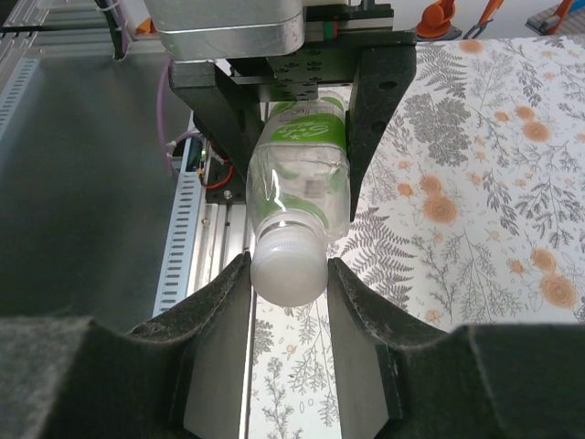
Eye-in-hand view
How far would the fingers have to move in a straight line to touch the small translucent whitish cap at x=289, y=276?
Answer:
0.9 cm
